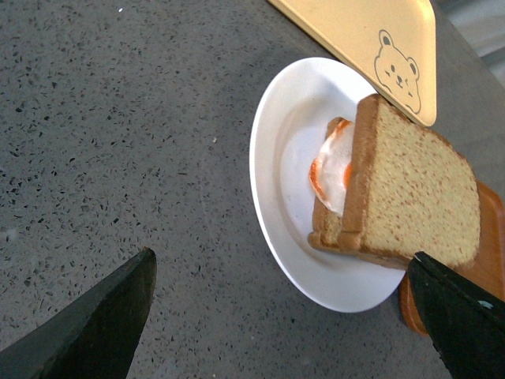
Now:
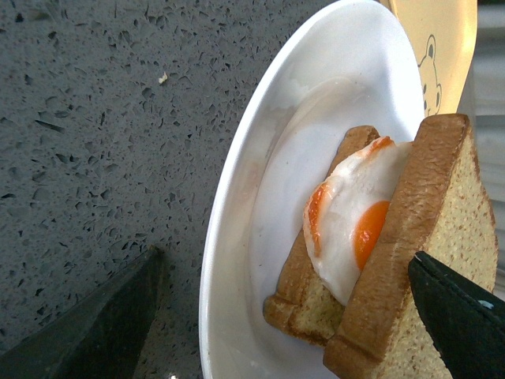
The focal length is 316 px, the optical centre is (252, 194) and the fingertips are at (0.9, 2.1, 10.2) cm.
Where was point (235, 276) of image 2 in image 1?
[282, 225]
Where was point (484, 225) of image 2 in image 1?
[435, 147]
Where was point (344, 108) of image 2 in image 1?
[316, 114]
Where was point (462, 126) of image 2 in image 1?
[374, 100]
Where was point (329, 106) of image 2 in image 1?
[305, 118]
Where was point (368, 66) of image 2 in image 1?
[317, 87]
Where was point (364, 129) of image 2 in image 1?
[334, 120]
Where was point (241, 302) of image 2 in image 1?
[292, 240]
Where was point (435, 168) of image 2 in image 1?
[366, 128]
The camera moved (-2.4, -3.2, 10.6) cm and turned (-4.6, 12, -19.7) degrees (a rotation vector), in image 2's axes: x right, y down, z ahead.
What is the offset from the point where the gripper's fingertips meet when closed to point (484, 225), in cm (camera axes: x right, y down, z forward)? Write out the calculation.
In image 1: (435, 147)
Lens distortion: small
With the camera's turn undone = (435, 147) rotated by (4.6, -12, 19.7) degrees = (366, 175)
Disparity in x = 366 - 484 = -118 px
Pixels from centre = 366 - 252 = 114 px
Depth = (focal length × move right - pixels from centre × move ahead) / disparity = (316 × (-2.4) - 114 × 10.6) / (-118) = (-758.4 - 1208.4) / (-118) = -1966.8 / (-118) = 16.7 cm
Right of the camera ≈ 12.5 cm
Down from the camera ≈ 1.7 cm
From the fingertips = (right, down, depth) - fingertips = (12.5, 1.7, 16.7) - (0.9, 2.1, 10.2) = (11.6, -0.4, 6.5) cm
Would closing now pinch that exact spot? no
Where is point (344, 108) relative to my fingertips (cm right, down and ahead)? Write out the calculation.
In image 1: (316, 114)
Lens distortion: small
With the camera's turn undone = (316, 114) rotated by (4.6, -12, 19.7) degrees = (278, 105)
Disparity in x = 278 - 344 = -66 px
Pixels from centre = 278 - 252 = 26 px
Depth = (focal length × move right - pixels from centre × move ahead) / disparity = (316 × (-2.4) - 26 × 10.6) / (-66) = (-758.4 - 275.6) / (-66) = -1034 / (-66) = 15.7 cm
Right of the camera = (x - centre x) × depth / focal length = (344 - 252) × 15.7 / 316 = 4.6 cm
Down from the camera = (y - centre y) × depth / focal length = (108 - 194) × 15.7 / 316 = -4.3 cm
From the fingertips = (right, down, depth) - fingertips = (4.6, -4.3, 15.7) - (0.9, 2.1, 10.2) = (3.7, -6.4, 5.5) cm
Would closing now pinch that exact spot? no
